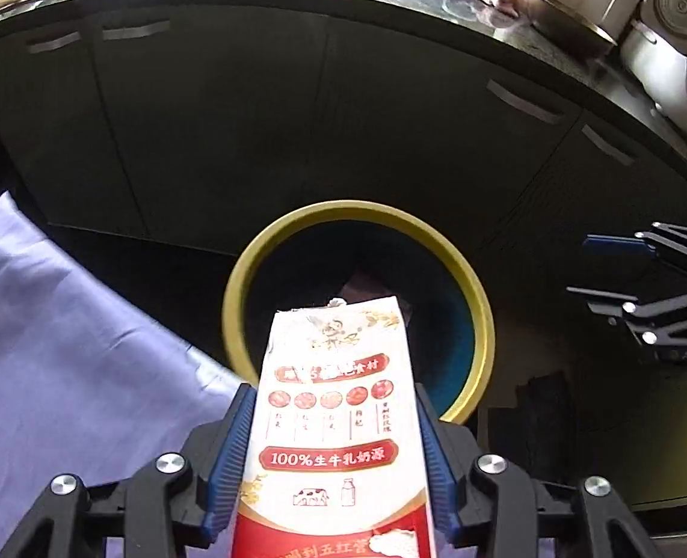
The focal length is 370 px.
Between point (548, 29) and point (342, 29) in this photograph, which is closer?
point (342, 29)

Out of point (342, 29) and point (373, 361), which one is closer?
point (373, 361)

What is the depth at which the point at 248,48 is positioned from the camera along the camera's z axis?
458 millimetres

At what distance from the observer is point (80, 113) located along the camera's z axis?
0.55 metres

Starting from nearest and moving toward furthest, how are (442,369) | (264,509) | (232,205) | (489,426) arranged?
(264,509)
(442,369)
(232,205)
(489,426)

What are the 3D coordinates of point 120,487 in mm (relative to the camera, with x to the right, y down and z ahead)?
(-54, 50, 67)

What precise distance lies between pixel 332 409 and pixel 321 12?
49.6 centimetres

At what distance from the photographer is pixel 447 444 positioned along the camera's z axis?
0.09 meters

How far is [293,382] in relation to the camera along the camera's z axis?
0.12 m

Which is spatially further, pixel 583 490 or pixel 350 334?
pixel 350 334

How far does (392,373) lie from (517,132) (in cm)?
55.9

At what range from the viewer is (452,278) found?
0.35m

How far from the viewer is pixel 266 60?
47.6 centimetres

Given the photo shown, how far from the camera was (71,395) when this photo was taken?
0.17 meters

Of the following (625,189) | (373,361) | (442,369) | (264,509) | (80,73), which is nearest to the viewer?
(264,509)

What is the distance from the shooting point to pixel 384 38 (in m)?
0.43

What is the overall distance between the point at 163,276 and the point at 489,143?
33.49 inches

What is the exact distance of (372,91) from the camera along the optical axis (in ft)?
1.68

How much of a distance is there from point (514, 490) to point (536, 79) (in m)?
0.56

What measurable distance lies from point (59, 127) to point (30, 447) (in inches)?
29.14

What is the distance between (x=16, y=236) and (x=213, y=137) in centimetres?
47.5

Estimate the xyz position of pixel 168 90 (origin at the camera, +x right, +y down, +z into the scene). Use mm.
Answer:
(-295, -329, 523)

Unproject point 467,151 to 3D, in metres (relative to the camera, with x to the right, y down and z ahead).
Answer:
(0.210, -0.219, 0.580)
